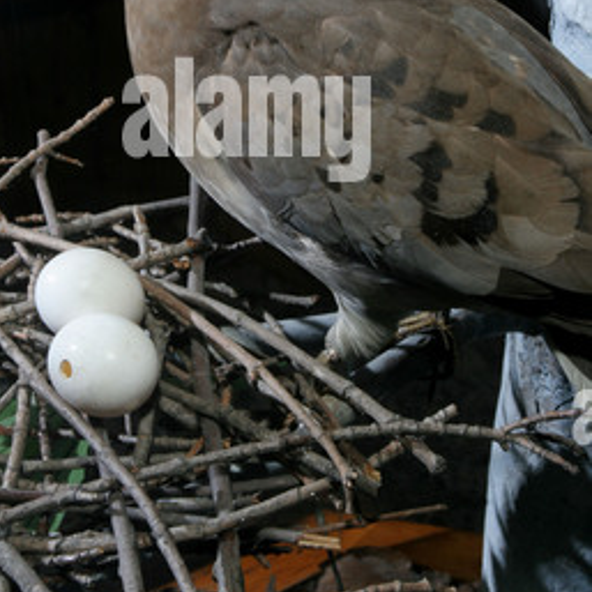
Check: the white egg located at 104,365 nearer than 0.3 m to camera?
No.
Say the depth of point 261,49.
0.423 m.
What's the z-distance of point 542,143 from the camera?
0.419 m.
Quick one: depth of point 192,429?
0.429 m.
